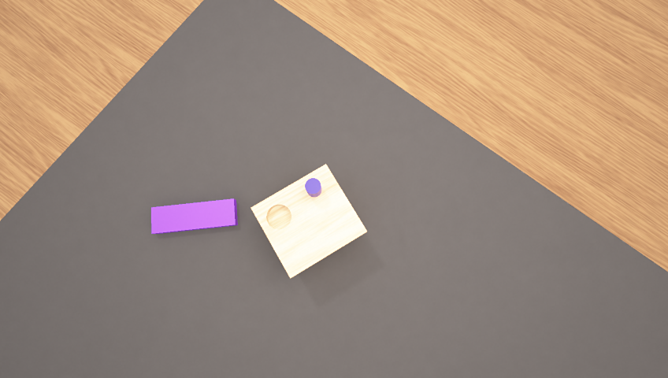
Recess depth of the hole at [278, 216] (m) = 0.008
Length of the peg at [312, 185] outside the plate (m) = 0.018
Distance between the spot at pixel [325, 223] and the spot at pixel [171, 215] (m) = 0.150
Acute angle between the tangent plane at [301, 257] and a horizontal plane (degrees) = 0
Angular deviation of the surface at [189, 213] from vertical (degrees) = 90
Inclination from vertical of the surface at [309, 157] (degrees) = 90
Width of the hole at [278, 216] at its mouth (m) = 0.020
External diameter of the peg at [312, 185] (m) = 0.012
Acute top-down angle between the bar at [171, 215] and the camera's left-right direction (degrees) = 6
